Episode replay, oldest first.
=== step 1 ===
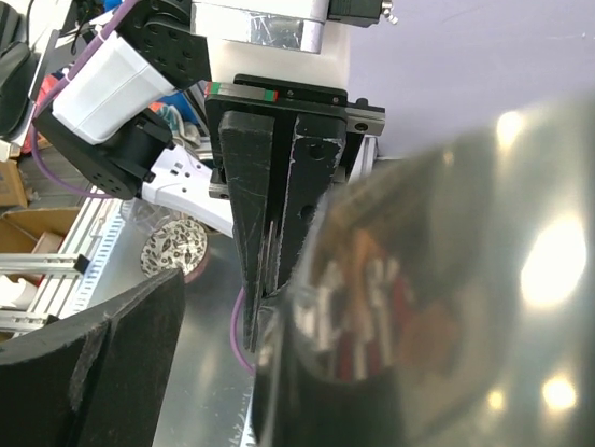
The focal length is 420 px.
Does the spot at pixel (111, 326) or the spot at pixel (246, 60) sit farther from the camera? The spot at pixel (246, 60), I'd say.
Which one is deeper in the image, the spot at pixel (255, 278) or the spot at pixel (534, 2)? The spot at pixel (534, 2), by depth.
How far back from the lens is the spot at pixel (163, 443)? 0.559m, roughly.
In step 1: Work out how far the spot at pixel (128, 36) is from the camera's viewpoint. That's 0.274m.
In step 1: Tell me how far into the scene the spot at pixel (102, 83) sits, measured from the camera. Estimated at 0.332m.
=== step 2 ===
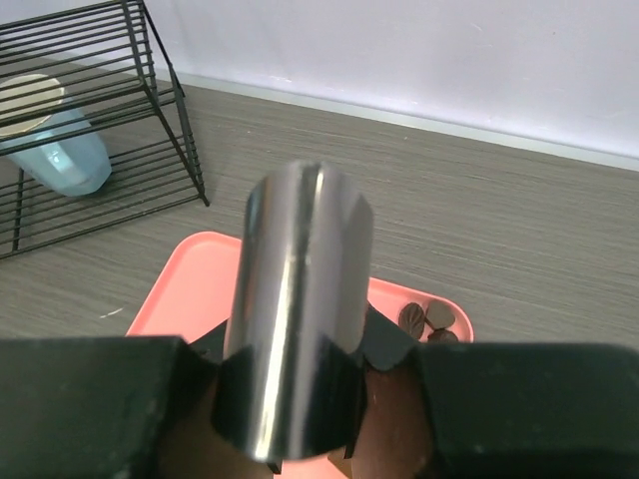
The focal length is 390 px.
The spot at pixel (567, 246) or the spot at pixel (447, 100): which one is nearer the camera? The spot at pixel (567, 246).
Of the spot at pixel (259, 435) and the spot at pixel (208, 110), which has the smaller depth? The spot at pixel (259, 435) is closer to the camera.
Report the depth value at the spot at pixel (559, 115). The spot at pixel (559, 115) sits about 0.455m away.
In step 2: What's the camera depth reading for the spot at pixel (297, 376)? I'd estimate 0.069m.
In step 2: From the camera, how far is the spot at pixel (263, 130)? Estimated at 0.504m.
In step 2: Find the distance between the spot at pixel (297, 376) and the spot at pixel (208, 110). 0.520m or so.
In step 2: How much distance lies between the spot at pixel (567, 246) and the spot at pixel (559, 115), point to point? It's about 0.164m.
